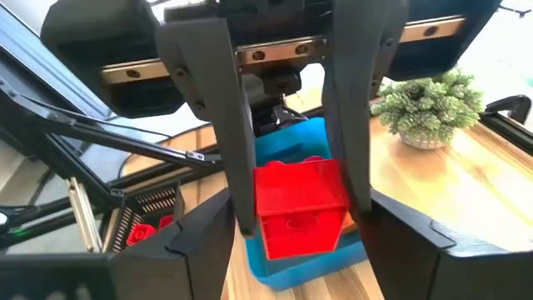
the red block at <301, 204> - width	3.4 cm.
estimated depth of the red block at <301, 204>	9.8 cm.
